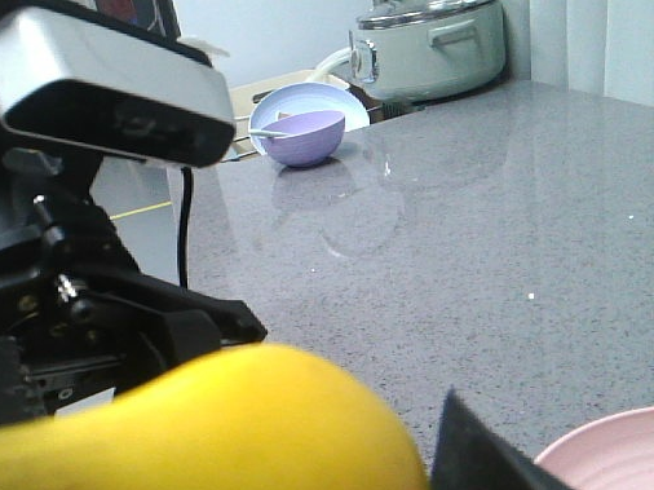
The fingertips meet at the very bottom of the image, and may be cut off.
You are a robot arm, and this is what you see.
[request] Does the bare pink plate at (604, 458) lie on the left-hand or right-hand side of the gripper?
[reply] right
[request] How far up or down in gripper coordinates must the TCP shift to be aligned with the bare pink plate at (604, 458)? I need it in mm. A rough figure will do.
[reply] 119 millimetres down
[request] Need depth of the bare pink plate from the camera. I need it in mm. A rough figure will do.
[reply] 322 millimetres
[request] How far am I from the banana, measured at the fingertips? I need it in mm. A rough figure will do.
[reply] 60 millimetres
